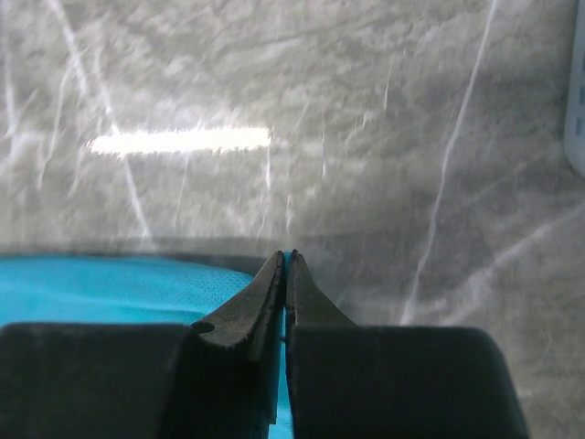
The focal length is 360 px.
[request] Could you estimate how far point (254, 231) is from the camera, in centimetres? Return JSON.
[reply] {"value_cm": 16.5}
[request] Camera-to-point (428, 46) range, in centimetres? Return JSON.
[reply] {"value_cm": 14.1}
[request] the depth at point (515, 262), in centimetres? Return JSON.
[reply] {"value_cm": 15.8}
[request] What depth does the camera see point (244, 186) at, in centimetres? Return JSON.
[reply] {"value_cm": 16.1}
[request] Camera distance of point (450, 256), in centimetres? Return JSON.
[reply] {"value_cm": 16.0}
